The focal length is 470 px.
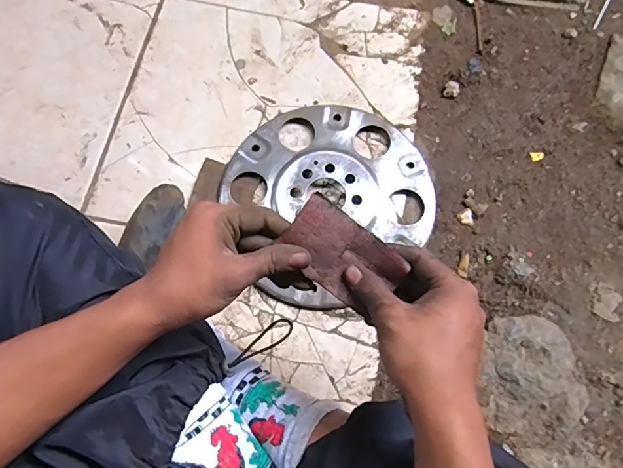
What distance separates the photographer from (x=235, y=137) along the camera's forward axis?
630 mm

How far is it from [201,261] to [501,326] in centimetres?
35.1

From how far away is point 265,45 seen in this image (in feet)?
2.20

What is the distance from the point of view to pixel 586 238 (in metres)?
0.56

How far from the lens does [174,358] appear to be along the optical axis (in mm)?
409

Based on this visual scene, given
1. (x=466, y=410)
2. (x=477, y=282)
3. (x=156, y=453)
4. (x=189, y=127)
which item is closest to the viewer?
(x=466, y=410)

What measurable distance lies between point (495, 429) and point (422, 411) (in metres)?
0.24

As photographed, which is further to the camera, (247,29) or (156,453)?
(247,29)

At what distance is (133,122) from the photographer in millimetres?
646

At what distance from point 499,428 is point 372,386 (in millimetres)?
137

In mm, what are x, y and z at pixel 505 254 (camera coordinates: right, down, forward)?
(234, 25, 564)

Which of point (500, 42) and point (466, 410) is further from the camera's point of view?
point (500, 42)

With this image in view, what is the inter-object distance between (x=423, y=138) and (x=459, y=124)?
5.3 cm

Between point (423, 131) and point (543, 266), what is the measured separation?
225 millimetres

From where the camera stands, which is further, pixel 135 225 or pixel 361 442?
pixel 135 225

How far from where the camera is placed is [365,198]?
1.916 ft

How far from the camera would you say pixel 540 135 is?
0.61 meters

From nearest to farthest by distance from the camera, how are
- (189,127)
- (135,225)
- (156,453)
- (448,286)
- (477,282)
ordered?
(448,286)
(156,453)
(135,225)
(477,282)
(189,127)

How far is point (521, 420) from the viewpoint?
486 mm

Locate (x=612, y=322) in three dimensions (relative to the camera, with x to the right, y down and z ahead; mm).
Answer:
(338, 100, 526)

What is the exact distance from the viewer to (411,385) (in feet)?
0.99

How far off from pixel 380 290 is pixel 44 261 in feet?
0.89

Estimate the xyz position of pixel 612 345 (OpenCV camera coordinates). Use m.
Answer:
(0.332, 0.123, 0.515)
